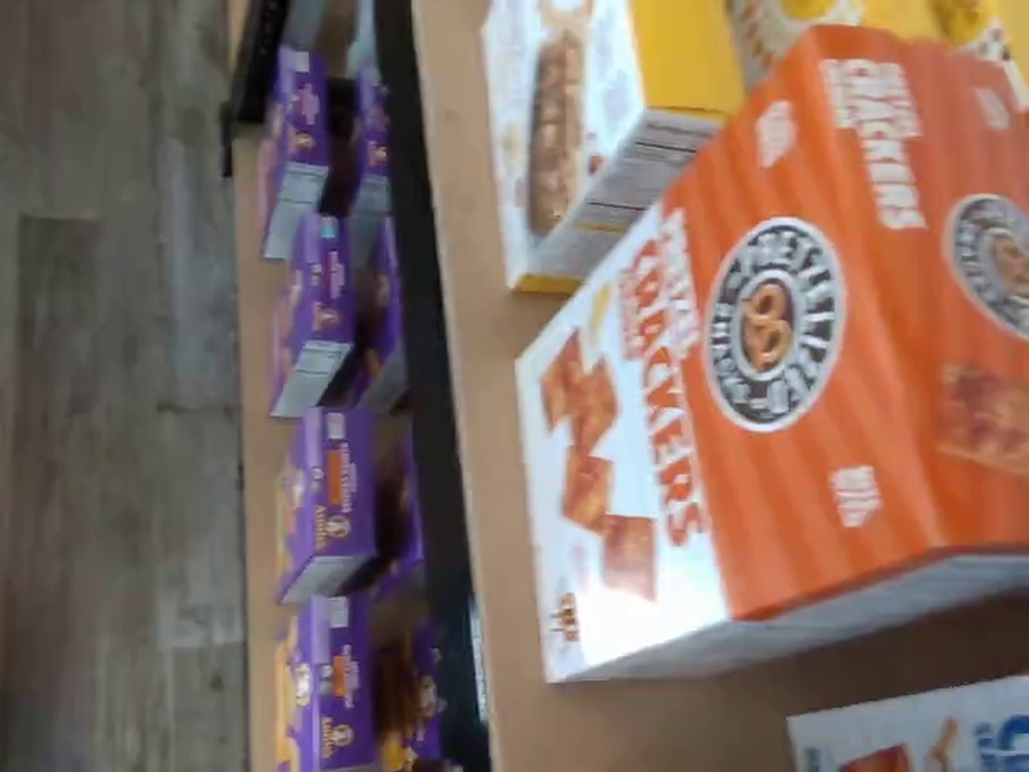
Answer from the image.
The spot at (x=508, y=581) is 0.000 meters above the shelf.
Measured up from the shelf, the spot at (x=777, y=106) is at 0.192 meters.
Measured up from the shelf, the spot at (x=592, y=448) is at 0.067 meters.
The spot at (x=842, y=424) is 0.190 meters above the shelf.
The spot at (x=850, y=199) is 0.208 meters above the shelf.
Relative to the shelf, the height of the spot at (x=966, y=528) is 0.210 meters.
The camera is 0.362 meters above the shelf.
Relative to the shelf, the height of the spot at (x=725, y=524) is 0.137 meters.
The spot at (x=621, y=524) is 0.079 meters above the shelf.
